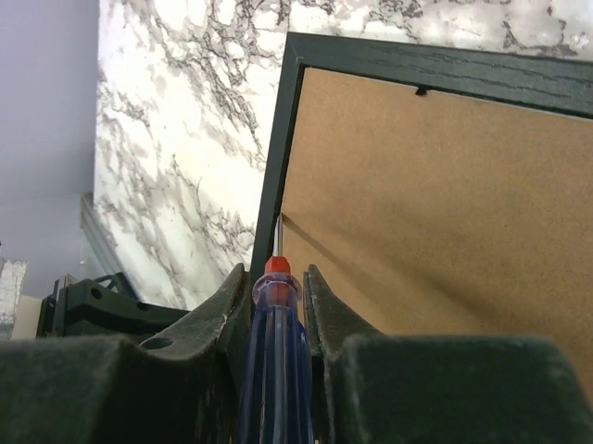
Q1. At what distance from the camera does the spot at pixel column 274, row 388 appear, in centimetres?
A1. 9.3 centimetres.

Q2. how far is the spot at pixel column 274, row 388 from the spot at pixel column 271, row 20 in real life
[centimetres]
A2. 22.0 centimetres.

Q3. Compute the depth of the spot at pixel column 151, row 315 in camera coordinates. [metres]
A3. 0.236 metres.

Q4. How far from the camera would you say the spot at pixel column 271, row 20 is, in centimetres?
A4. 23.0 centimetres.

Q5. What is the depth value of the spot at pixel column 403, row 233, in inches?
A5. 6.7 inches.

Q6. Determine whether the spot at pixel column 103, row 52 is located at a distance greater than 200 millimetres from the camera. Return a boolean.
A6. True

